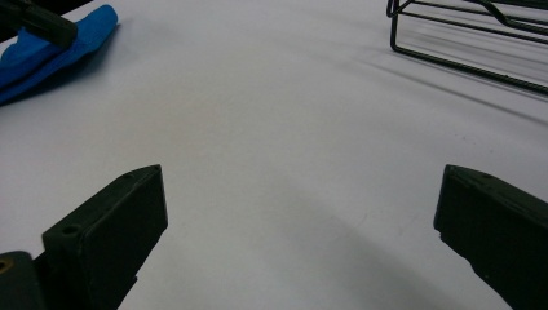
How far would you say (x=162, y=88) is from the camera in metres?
0.275

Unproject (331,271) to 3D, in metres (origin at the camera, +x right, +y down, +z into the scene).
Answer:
(0.029, 0.058, 0.138)

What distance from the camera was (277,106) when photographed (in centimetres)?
22.3

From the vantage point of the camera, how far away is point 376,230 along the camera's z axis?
146 mm

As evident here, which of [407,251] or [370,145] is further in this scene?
[370,145]

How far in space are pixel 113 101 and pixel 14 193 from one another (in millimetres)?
111

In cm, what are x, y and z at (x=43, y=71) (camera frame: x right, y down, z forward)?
(-26.2, -9.5, 31.7)

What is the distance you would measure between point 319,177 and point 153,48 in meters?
0.276

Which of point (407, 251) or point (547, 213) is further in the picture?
point (407, 251)

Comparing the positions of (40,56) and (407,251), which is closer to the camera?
(407,251)

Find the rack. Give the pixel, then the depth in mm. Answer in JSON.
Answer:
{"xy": [453, 61], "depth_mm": 212}

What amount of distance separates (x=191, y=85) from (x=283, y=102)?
0.099m

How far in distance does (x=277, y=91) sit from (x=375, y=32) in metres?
0.111

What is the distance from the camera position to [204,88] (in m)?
0.259

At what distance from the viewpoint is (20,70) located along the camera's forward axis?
1.053 feet

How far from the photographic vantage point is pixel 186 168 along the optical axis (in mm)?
201

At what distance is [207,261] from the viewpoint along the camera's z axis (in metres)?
0.154

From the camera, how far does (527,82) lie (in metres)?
0.183

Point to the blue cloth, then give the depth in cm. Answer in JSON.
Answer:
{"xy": [96, 29], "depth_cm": 38.4}
